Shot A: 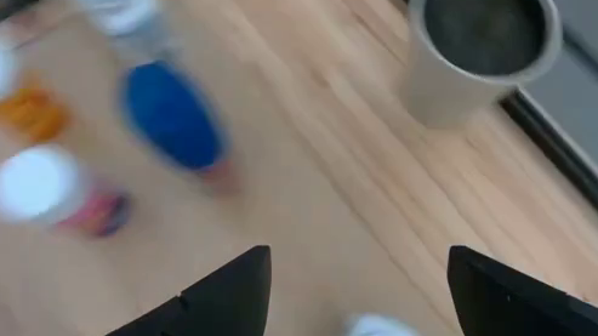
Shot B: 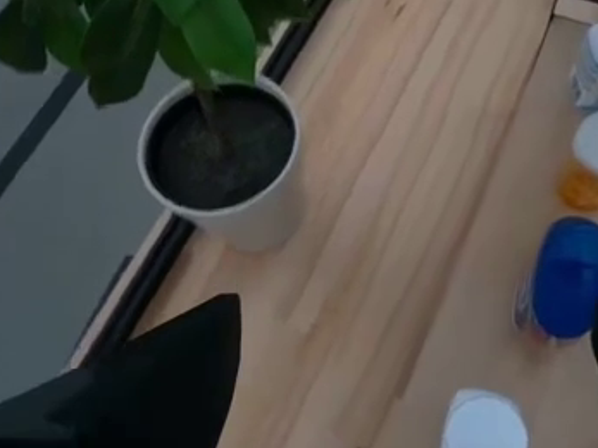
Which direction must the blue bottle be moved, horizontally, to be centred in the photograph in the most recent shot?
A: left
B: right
A: left

